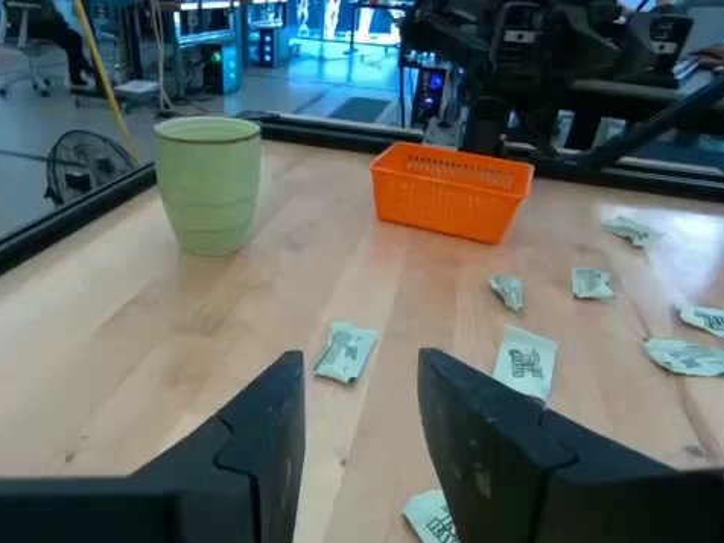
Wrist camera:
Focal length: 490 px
Q: If you covered the half of the photo that does show the green cup @ [209, 145], which half would stay visible, right or left?
A: right
Q: To move the green cup @ [209, 145] away from the middle of the image, do I slide it right or left?
A: left
